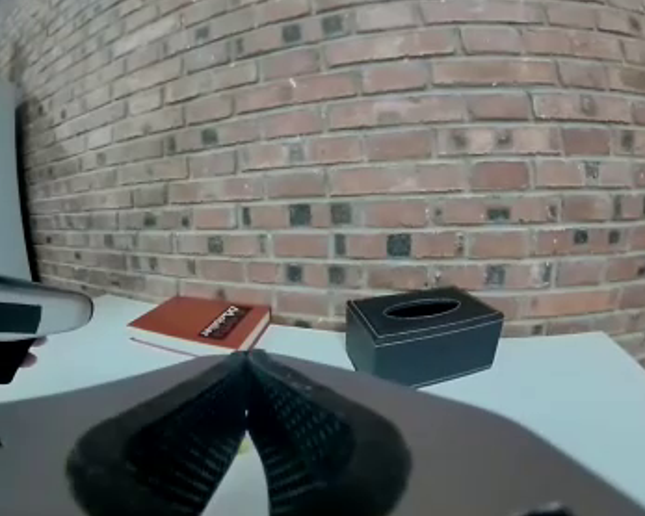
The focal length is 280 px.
<question>I'd like to know how much farther point column 41, row 38 is than point column 28, row 327 from where the camera is.</question>
<answer>14.5 inches.</answer>
<question>Between point column 28, row 327 and point column 97, row 151, what's the distance?</question>
<answer>27.1 inches.</answer>
<question>Is point column 101, row 223 set back farther from the camera than point column 123, row 78? Write 1 for yes and 0 for no.</question>
<answer>1</answer>
<question>distance camera point column 97, row 151</question>
<answer>21.7 inches.</answer>
